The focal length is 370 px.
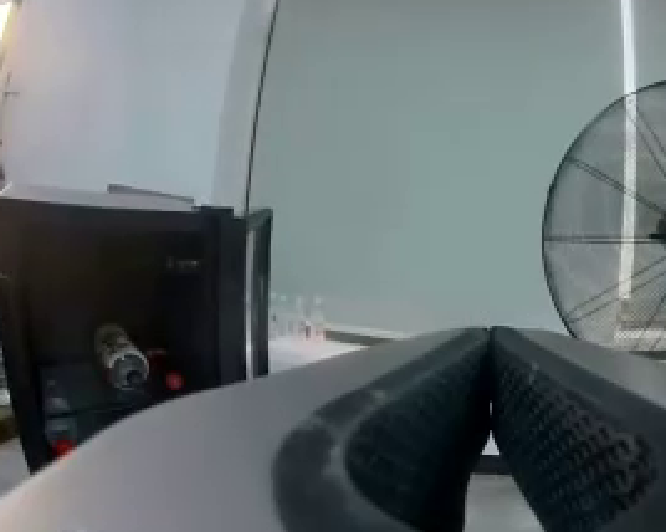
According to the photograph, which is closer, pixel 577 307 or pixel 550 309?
pixel 577 307

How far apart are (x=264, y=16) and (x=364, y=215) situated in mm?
1235

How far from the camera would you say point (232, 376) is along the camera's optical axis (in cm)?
85.0

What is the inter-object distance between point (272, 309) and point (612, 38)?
224.5 cm

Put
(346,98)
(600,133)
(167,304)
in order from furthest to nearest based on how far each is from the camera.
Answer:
1. (346,98)
2. (167,304)
3. (600,133)

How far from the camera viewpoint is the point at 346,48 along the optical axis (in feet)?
5.813

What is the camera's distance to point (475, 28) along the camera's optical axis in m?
1.483

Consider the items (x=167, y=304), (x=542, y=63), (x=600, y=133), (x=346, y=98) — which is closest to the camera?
(x=600, y=133)

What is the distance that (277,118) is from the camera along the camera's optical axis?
6.509 feet

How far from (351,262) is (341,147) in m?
0.566

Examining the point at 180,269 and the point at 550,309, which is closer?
the point at 180,269

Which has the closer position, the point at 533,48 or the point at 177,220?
the point at 177,220

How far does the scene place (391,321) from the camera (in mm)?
1897

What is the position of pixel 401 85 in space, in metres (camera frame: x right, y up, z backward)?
(0.290, 0.865, -1.685)

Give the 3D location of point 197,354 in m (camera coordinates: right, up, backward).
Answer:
(-0.290, -0.191, -0.875)

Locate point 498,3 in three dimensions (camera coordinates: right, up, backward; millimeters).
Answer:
(731, 1274, -1412)

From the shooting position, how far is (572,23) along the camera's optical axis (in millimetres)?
1276

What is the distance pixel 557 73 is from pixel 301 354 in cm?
183.1

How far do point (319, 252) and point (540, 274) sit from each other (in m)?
1.082

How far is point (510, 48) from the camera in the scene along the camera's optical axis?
1432 millimetres

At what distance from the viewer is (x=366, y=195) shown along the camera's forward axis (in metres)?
1.843

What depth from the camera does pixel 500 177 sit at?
5.139ft

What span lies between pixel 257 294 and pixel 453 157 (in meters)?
1.093
